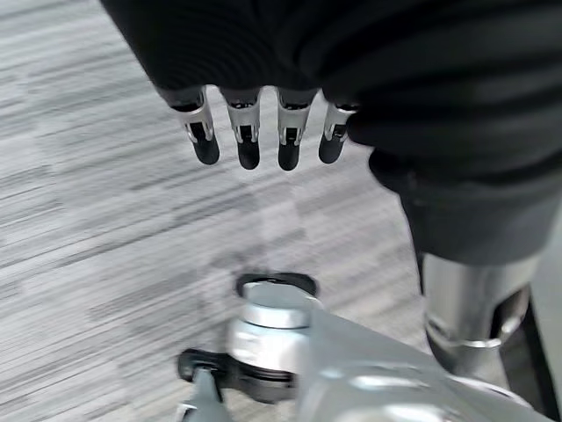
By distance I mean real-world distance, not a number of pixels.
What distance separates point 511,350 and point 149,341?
0.862m

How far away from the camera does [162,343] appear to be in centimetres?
55.8

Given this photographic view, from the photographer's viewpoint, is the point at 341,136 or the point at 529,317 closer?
the point at 341,136

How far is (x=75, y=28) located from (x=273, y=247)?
593 millimetres

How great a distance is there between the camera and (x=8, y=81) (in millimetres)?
522

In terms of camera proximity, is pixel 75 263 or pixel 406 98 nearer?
pixel 406 98

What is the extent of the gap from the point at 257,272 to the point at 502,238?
554mm

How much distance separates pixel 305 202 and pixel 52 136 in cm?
51.9

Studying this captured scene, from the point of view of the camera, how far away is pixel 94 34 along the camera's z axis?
55.1 cm

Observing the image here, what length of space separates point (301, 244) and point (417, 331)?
0.350 metres

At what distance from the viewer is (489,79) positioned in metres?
0.045

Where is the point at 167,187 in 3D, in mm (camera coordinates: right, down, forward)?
(-247, -80, 569)

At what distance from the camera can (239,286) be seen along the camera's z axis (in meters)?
0.586

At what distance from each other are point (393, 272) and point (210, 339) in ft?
1.435

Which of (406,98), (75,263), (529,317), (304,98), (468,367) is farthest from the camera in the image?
(529,317)

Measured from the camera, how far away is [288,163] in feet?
0.660

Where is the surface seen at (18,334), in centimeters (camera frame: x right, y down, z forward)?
(-50.8, 20.5, 51.8)

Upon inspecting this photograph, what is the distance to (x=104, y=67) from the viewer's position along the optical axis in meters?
0.554

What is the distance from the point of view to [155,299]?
1.832 feet

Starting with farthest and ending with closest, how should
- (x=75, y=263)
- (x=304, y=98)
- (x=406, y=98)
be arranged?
(x=75, y=263), (x=304, y=98), (x=406, y=98)

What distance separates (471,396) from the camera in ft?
0.451

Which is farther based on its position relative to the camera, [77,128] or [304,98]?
[77,128]

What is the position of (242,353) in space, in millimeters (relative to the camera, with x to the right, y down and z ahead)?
(-50, 145, 314)
